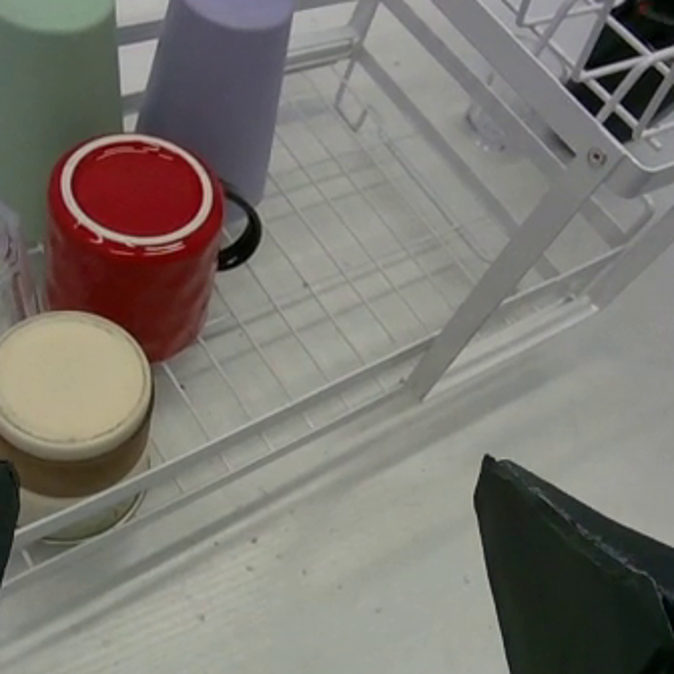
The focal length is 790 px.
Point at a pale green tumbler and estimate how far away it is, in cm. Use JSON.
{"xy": [45, 5], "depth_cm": 34.7}
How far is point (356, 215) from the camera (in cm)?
56.8
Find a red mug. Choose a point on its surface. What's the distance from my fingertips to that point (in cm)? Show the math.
Where the fingertips would meet: pixel (239, 511), depth ≈ 14.8 cm
Red mug: pixel (135, 203), depth ≈ 35.7 cm
Ahead = object depth - fingertip depth = 35.7 - 14.8 = 20.9 cm
Right of the fingertips ≈ -5.9 cm
Down from the fingertips ≈ -10.6 cm
Distance = sqrt(ahead^2 + right^2 + down^2) = sqrt(20.9^2 + (-5.9)^2 + (-10.6)^2) = 24.2 cm
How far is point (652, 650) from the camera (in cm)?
8.1
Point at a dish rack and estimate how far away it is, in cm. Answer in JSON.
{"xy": [420, 245], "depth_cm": 56.7}
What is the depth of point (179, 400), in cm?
45.8
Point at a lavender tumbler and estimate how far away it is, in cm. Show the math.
Pixel: (215, 83)
Opposite edges: (154, 62), (280, 87)
Size in pixels = sqrt((280 - 154)^2 + (87 - 62)^2) = 128 px
Actual size ≈ 6.7 cm
Distance = focal length * actual size / size in pixels = 790 * 6.7 / 128 = 41.4 cm
